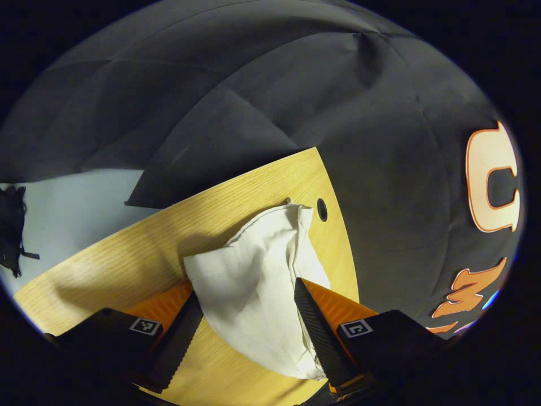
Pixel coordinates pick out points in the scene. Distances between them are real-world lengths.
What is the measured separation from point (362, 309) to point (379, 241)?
49.7 cm

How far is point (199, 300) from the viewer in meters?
0.119

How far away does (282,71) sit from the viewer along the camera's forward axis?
279 mm

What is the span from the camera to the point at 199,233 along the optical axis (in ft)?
0.544

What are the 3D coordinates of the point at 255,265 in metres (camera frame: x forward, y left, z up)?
(0.179, 0.015, -0.075)

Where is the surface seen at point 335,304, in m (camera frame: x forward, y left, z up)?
(0.097, -0.045, -0.076)

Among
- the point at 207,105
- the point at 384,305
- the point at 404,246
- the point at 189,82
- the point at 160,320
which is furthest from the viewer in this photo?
the point at 384,305

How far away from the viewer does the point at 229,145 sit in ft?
1.555

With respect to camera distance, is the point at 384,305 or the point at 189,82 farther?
the point at 384,305

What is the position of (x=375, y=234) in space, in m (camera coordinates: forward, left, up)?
(0.489, -0.329, -0.108)

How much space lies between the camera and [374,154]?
39.6cm

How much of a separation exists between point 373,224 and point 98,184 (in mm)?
958

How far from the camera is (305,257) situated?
0.914 feet

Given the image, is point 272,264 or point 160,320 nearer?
point 160,320

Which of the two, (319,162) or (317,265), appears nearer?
(317,265)

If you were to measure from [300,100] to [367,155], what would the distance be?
8.99 inches

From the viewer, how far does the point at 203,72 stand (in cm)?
24.6

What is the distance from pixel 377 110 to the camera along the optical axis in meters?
0.319

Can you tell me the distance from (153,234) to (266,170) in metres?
0.207

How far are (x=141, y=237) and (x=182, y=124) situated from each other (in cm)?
39.3

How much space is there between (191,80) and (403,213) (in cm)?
62.6

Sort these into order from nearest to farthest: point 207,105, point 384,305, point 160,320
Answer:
point 160,320 → point 207,105 → point 384,305

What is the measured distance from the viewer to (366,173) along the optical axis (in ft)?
1.439
